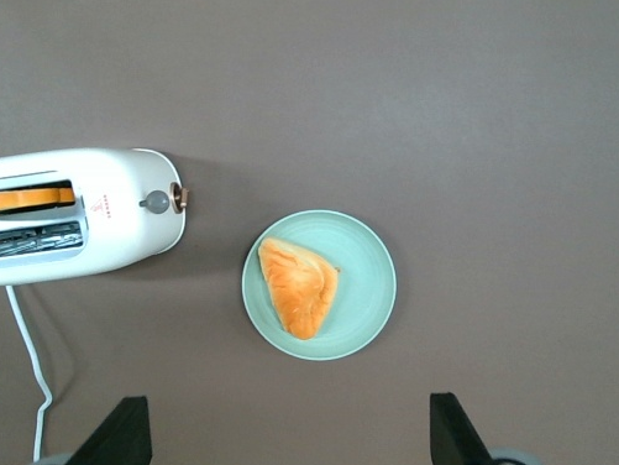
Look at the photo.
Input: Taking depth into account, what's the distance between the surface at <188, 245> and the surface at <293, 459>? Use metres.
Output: 0.335 m
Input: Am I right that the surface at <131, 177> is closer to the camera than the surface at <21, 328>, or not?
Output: yes
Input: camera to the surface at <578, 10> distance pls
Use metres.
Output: 0.581 m
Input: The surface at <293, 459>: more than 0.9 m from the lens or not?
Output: no
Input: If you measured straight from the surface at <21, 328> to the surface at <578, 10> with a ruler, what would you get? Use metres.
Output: 0.844 m
